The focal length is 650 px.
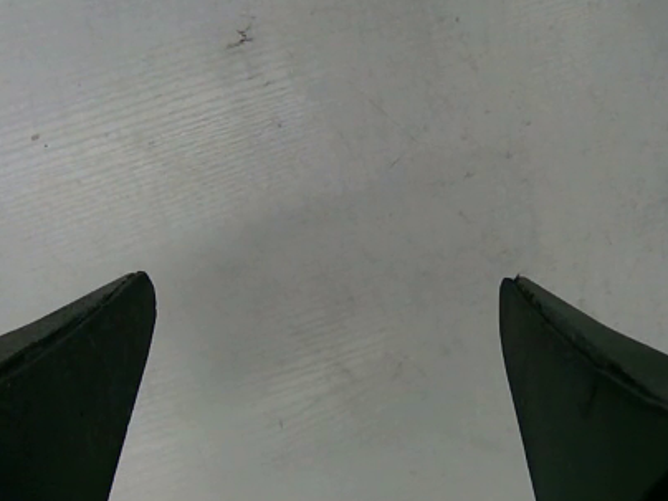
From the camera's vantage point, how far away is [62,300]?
12.22 inches

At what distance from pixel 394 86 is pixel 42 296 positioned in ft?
0.648

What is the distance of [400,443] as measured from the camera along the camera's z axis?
0.342 m

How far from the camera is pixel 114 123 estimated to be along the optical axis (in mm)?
306

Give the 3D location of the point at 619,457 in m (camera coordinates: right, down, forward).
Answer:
(0.037, 0.027, 0.085)

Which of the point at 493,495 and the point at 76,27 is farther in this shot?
the point at 493,495

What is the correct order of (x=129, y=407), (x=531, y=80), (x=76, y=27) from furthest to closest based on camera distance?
(x=531, y=80) > (x=76, y=27) > (x=129, y=407)

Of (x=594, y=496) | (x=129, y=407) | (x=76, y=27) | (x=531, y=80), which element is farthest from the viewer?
(x=531, y=80)

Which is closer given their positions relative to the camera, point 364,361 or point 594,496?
point 594,496

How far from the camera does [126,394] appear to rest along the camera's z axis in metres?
0.135

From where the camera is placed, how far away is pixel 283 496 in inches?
13.20

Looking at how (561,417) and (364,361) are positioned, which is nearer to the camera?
(561,417)

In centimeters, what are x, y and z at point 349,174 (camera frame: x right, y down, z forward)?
(0.8, -3.8, 32.4)

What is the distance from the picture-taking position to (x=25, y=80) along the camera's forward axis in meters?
0.298

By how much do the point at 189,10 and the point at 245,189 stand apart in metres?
0.089

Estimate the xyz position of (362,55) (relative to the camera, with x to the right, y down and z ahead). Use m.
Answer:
(0.015, -0.097, 0.319)

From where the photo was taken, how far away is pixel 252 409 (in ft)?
1.078

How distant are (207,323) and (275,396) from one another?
0.164 ft

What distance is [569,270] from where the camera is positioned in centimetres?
34.6

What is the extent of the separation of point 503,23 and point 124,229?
0.216 meters

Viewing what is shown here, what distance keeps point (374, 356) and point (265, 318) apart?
0.059 meters

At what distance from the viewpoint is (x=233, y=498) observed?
0.332 m

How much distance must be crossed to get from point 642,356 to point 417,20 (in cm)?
26.1
